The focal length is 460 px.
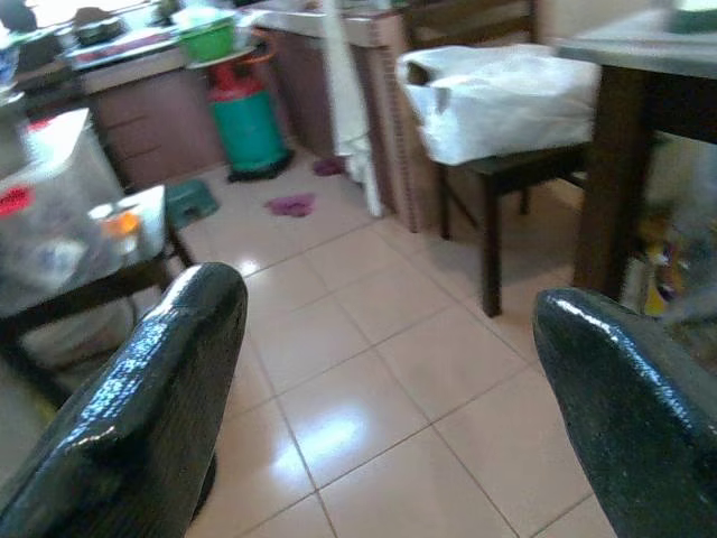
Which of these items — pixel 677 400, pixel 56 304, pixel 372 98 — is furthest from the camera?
pixel 372 98

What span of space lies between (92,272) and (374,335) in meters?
0.650

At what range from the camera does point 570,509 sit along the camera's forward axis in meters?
0.797

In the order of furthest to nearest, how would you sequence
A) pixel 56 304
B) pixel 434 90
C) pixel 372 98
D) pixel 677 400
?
1. pixel 372 98
2. pixel 434 90
3. pixel 56 304
4. pixel 677 400

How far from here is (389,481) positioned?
0.885m

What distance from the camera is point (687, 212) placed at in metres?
0.961

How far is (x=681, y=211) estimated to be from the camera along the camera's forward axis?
990 millimetres

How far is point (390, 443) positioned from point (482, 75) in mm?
780

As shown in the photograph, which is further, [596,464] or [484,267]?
[484,267]

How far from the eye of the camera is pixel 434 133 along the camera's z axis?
0.989 metres

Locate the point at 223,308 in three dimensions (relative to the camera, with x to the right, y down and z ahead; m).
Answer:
(-0.026, 0.008, 0.085)

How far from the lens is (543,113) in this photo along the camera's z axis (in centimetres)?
89.6

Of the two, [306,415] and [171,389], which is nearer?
[171,389]

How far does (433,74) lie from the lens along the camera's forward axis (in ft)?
3.561

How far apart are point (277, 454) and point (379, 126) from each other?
93.3cm

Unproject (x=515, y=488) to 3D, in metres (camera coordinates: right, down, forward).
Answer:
(0.285, 0.410, 0.837)

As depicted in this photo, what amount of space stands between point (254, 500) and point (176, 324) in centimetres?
96.3

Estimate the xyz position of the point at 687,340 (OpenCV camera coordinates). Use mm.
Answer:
(677, 154, 942)

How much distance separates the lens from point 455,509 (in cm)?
82.8

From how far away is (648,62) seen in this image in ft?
1.576

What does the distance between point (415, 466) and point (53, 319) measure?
0.760 meters

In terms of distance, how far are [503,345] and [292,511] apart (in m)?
0.586

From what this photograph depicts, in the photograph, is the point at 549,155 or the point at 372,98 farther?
the point at 372,98
